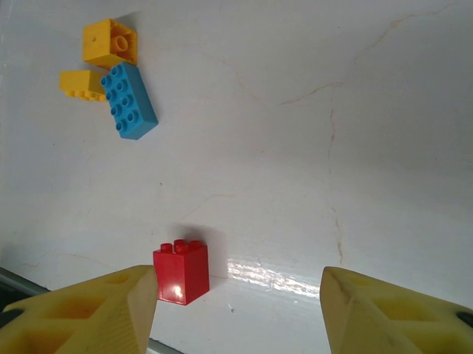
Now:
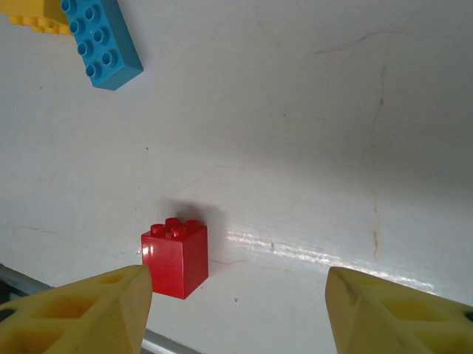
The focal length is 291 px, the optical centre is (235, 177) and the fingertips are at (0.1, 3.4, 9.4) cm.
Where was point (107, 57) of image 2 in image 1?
[131, 116]
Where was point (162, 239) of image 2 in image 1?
[168, 254]
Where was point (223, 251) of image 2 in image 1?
[220, 266]
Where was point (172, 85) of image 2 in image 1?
[179, 134]
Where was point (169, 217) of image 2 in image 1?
[177, 239]
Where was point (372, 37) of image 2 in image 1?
[321, 89]
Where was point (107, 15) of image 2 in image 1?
[132, 86]
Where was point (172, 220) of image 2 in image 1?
[179, 241]
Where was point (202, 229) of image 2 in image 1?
[203, 248]
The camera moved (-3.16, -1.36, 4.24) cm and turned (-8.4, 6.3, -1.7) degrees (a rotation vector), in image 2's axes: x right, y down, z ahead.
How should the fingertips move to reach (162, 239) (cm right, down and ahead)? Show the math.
In image 1: (168, 254)
Lens distortion: small
Without the rotation = (168, 254) rotated by (8.4, -6.3, 1.7) degrees = (134, 209)
Disparity in y = 209 - 239 = -30 px
Pixels from centre = 209 - 177 = 32 px
Depth = (focal length * move down - pixels from centre * move ahead) / disparity = (291 * (-1.36) - 32 * 4.24) / (-30) = (-395.76 - 135.68) / (-30) = -531.44 / (-30) = 17.7 cm
Right of the camera = (x - centre x) * depth / focal length = (162 - 235) * 17.7 / 291 = -4.4 cm
Down from the camera = (y - centre y) * depth / focal length = (239 - 177) * 17.7 / 291 = 3.8 cm
From the fingertips = (right, down, depth) - fingertips = (-4.4, 3.8, 17.7) - (0.1, 3.4, 9.4) = (-4.5, 0.4, 8.3) cm
Is that point where the fingertips would close? no
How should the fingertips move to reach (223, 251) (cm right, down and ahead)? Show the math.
In image 1: (220, 266)
Lens distortion: small
Without the rotation = (220, 266) rotated by (8.4, -6.3, 1.7) degrees = (187, 221)
Disparity in x = 187 - 223 = -36 px
Pixels from centre = 187 - 235 = -48 px
Depth = (focal length * move right - pixels from centre * move ahead) / disparity = (291 * (-3.16) - (-48) * 4.24) / (-36) = (-919.56 - (-203.52)) / (-36) = -716.04 / (-36) = 19.9 cm
Right of the camera = (x - centre x) * depth / focal length = (223 - 235) * 19.9 / 291 = -0.8 cm
Down from the camera = (y - centre y) * depth / focal length = (251 - 177) * 19.9 / 291 = 5.1 cm
From the fingertips = (right, down, depth) - fingertips = (-0.8, 5.1, 19.9) - (0.1, 3.4, 9.4) = (-0.9, 1.7, 10.5) cm
Is that point where the fingertips would close? no
